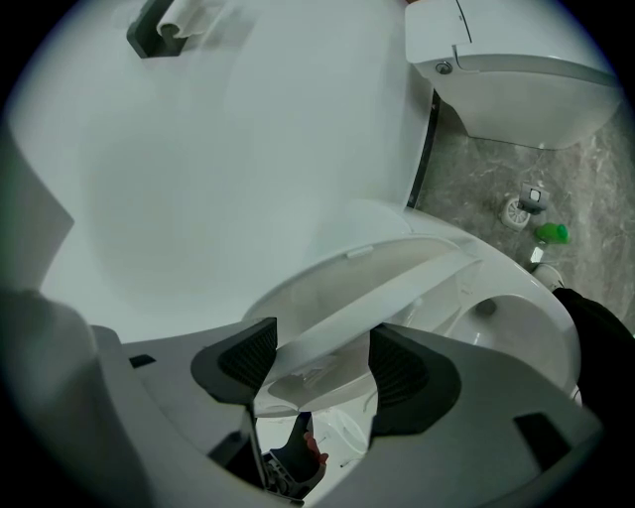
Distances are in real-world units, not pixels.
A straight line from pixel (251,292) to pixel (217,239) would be 20.9 cm long.
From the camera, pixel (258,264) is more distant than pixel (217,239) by 9.2 cm.
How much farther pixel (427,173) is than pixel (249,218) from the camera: 25.1 cm.
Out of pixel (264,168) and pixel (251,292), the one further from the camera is pixel (251,292).
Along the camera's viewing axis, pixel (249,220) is 35.9 cm out.
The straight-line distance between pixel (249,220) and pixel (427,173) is 82.3 cm.
